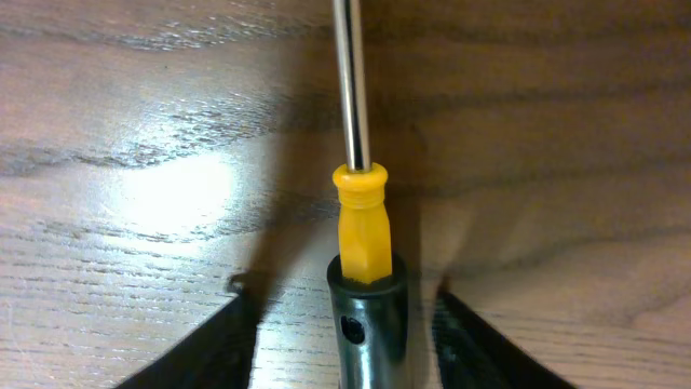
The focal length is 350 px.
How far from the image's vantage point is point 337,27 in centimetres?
6.4

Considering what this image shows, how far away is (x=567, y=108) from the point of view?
7.2 centimetres

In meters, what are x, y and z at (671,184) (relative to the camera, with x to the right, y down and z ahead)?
(0.075, -0.002, 0.079)

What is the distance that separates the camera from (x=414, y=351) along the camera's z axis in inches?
4.13

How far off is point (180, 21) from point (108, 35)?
15 mm

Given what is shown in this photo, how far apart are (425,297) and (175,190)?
0.070m

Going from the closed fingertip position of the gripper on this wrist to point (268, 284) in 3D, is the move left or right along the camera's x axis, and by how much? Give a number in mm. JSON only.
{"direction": "left", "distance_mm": 20}

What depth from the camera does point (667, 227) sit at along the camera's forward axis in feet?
0.277

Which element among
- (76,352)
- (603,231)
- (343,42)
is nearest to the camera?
(343,42)

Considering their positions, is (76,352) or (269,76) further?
(76,352)

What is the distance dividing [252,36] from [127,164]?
4.1 cm

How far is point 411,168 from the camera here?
0.078m

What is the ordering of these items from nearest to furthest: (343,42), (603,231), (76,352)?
(343,42)
(603,231)
(76,352)

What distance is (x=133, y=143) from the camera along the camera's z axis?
0.076m

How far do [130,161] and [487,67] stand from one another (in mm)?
79

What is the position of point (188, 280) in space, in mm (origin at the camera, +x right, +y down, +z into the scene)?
(-41, 23, 94)

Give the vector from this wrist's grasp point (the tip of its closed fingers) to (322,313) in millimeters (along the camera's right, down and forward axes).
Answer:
(-5, -1, 4)

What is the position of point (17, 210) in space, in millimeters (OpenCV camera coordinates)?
(-79, 4, 84)

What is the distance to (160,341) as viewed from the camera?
0.342ft

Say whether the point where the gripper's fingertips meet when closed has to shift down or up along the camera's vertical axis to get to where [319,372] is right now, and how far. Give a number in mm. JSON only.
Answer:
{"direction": "down", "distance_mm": 22}

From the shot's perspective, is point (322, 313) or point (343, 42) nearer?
point (343, 42)

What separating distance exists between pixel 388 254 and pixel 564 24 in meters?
0.056

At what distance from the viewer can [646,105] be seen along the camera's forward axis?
0.235 feet

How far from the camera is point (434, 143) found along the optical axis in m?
0.076

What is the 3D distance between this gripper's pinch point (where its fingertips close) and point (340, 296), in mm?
23

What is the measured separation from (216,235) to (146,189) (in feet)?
0.063
